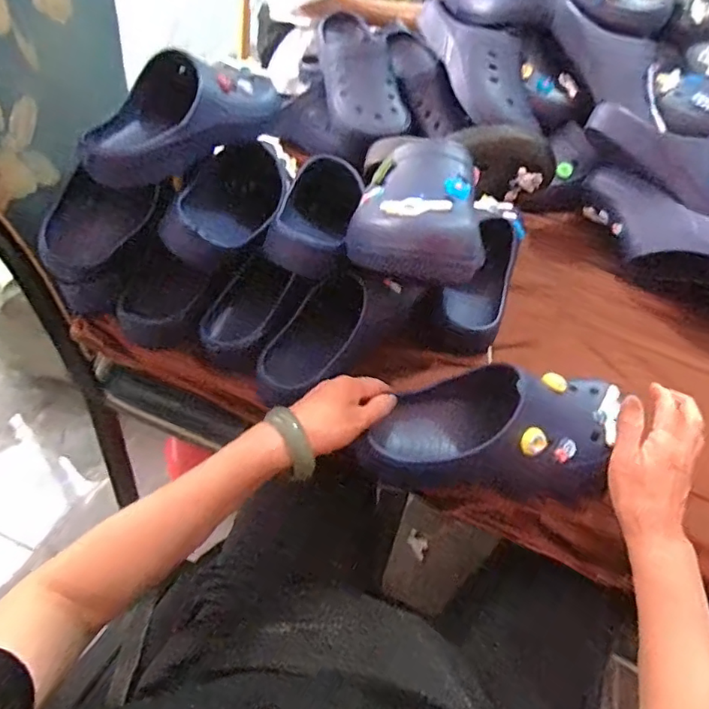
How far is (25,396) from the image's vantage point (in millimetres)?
1240

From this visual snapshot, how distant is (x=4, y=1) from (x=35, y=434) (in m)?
0.94

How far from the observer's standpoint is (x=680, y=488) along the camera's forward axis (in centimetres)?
46.1

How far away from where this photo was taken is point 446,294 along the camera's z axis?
0.68 m

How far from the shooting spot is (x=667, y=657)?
0.39 meters

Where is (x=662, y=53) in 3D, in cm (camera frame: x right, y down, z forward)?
(55.3, -54.1, 99.9)

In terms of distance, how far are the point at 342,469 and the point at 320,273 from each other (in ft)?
0.71

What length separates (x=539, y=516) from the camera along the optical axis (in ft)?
1.79

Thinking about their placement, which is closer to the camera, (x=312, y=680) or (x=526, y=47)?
(x=312, y=680)

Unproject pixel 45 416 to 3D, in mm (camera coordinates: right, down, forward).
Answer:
(-707, 142, 1271)

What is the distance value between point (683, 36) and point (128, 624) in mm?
1240

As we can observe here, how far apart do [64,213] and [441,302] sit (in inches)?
17.46

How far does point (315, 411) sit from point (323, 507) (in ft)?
0.51

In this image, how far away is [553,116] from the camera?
0.89m

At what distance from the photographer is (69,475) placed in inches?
50.50

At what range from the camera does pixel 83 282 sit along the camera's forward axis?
2.160 feet

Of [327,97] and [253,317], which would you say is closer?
[253,317]

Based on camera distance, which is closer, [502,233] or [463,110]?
[502,233]

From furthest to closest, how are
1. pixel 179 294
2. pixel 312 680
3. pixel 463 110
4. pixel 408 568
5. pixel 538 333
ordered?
pixel 408 568, pixel 463 110, pixel 538 333, pixel 179 294, pixel 312 680

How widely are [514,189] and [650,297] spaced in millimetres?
244

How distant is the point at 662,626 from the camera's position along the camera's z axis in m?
0.40

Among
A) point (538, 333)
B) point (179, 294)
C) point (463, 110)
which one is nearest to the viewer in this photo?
point (179, 294)

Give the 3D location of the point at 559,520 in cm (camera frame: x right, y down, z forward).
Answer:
(19.9, 16.1, 53.8)
